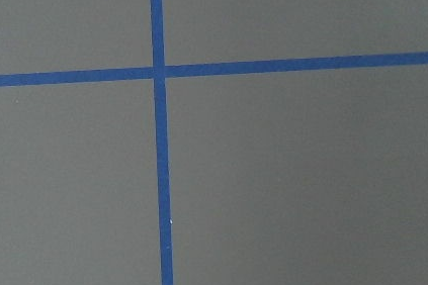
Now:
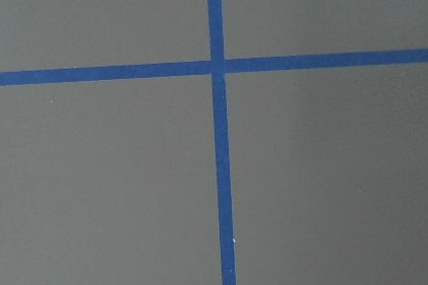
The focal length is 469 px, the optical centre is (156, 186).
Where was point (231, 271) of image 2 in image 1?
[169, 248]
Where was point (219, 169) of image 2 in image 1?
[159, 160]
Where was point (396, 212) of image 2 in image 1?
[312, 200]
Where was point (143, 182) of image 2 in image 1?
[94, 171]
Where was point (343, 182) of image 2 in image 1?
[266, 173]
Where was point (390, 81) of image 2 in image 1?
[308, 85]
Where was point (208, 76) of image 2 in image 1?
[151, 80]
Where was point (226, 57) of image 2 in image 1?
[166, 63]
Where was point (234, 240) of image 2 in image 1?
[172, 221]
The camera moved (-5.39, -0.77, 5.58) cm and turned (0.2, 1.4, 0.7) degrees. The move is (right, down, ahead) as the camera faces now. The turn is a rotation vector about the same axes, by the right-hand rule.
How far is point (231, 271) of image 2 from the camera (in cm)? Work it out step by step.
In image 1: (169, 248)
Lens distortion: small
Corrected for the turn = (169, 248) rotated by (-0.2, -1.4, -0.7) degrees = (158, 250)
Shift in x = 158 − 231 = -73 px
Pixels from centre = 158 − 156 = 2 px
Depth = (focal length × move right − pixels from centre × move ahead) / shift = (469 × (-5.39) − 2 × 5.58) / (-73) = (-2527.91 − 11.16) / (-73) = -2539.07 / (-73) = 34.8 cm
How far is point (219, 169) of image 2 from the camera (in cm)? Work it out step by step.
In image 1: (159, 160)
Lens distortion: small
Corrected for the turn = (159, 160) rotated by (-0.2, -1.4, -0.7) degrees = (147, 162)
Shift in x = 147 − 219 = -72 px
Pixels from centre = 147 − 156 = -9 px
Depth = (focal length × move right − pixels from centre × move ahead) / shift = (469 × (-5.39) − (-9) × 5.58) / (-72) = (-2527.91 − (-50.22)) / (-72) = -2477.69 / (-72) = 34.4 cm
